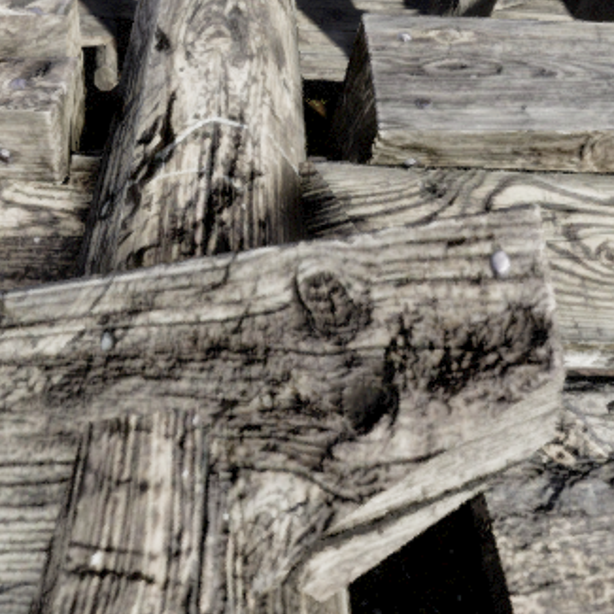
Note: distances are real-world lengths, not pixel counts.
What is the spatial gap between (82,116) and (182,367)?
2.60 ft

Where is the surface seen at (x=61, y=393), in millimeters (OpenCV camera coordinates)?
(-301, 104, 736)

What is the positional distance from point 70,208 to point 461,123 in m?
0.74

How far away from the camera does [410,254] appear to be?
70 cm

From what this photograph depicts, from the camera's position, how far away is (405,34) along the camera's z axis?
1.25m

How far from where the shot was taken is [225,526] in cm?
63

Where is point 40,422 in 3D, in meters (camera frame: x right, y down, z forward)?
(-0.32, 0.14, 0.73)

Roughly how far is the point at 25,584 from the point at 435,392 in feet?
1.58

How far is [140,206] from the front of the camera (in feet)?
2.94

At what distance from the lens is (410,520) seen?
66 centimetres

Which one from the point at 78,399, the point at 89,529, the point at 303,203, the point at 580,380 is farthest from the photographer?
the point at 303,203

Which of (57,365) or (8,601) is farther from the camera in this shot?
(57,365)

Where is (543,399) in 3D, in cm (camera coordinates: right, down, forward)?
(24, 9, 63)

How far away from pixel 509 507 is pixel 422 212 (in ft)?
1.65

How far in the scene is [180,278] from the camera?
0.76 m

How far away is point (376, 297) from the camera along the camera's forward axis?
0.69 metres

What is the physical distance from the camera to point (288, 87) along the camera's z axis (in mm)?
1210

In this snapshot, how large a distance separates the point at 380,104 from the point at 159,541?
83 centimetres

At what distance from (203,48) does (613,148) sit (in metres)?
0.81

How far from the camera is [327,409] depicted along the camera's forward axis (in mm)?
652

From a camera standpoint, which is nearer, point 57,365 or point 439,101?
point 57,365

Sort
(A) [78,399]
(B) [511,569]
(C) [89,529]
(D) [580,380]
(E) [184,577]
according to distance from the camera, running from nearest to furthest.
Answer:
(E) [184,577] → (C) [89,529] → (A) [78,399] → (B) [511,569] → (D) [580,380]
